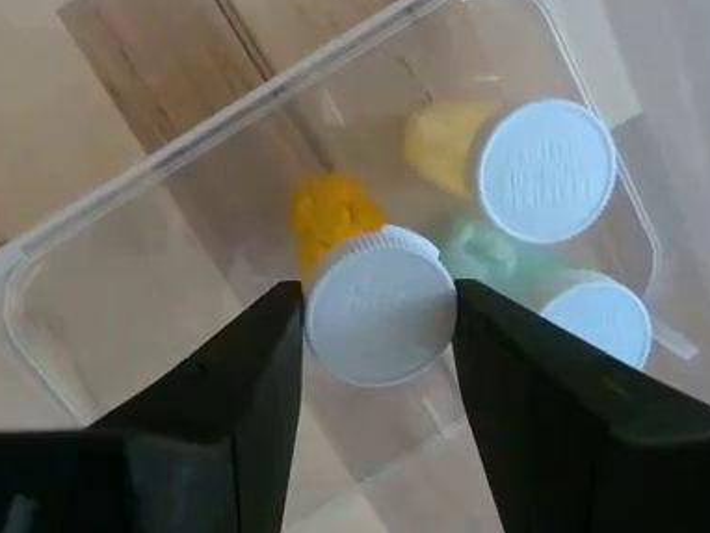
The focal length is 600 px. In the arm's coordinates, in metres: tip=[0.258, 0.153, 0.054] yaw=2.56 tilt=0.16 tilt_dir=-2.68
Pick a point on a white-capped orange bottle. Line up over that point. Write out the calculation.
White-capped orange bottle: pixel (361, 285)
Going straight down, the gripper lands at: (384, 301)
Gap right in the image ~ -0.006 m
Gap up in the image ~ 0.007 m
Image right, in the arm's axes = (cos(yaw), sin(yaw)) = (cos(2.56), sin(2.56)) = (-0.836, 0.549)
Image up, in the arm's axes = (-sin(yaw), cos(yaw)) = (-0.549, -0.836)
Move = gap right * image right + gap up * image up = -0.006 * (-0.836, 0.549) + 0.007 * (-0.549, -0.836) = (0.001, -0.009) m
New position = tip + move = (0.258, 0.153) + (0.001, -0.009) = (0.259, 0.144) m
Distance to move = sqrt(0.001**2 + (-0.009)**2) = 0.009 m
Lined up before moving (within 0.02 m)? 0.009 < 0.02, so yes
